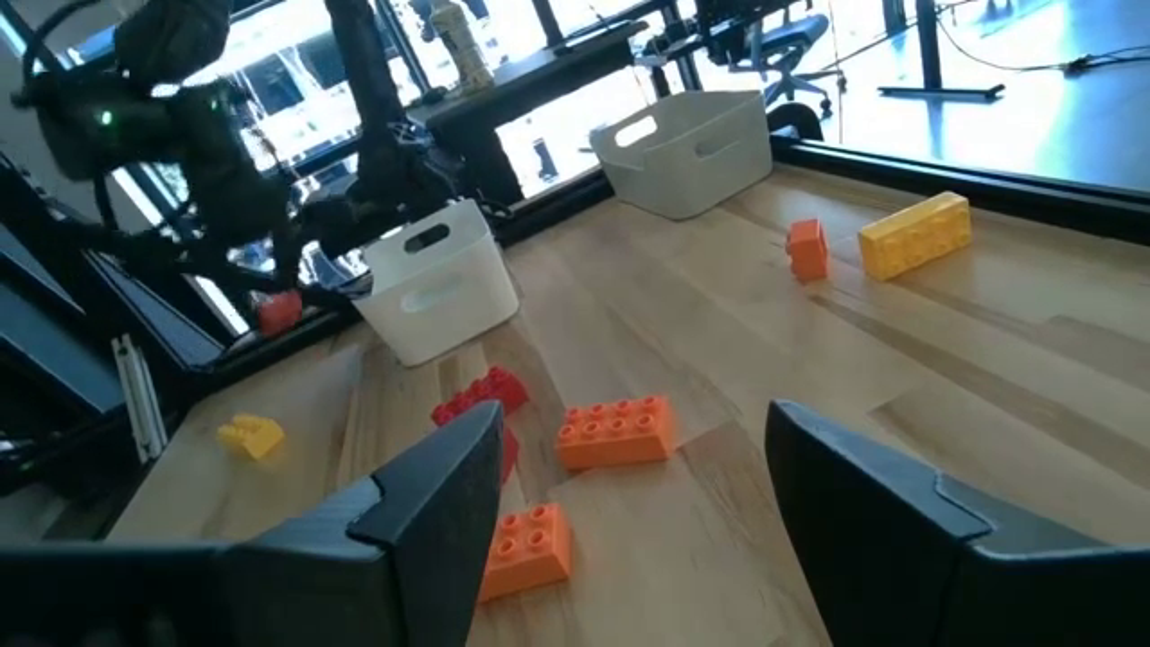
What does the yellow block @ (924,232) measure across? Give it in centimetres. A rough figure will do.
=> About 4 centimetres.
What's the camera's distance to the orange block @ (529,558)? Give it in centimetres. A rough figure will do.
=> About 27 centimetres.
Distance of the yellow block @ (924,232) from the lens? Give it in centimetres. A rough figure will do.
=> About 36 centimetres.
What's the distance from my viewpoint to the orange-red block @ (804,239)? Give it in centimetres. A rough figure will do.
=> About 40 centimetres.
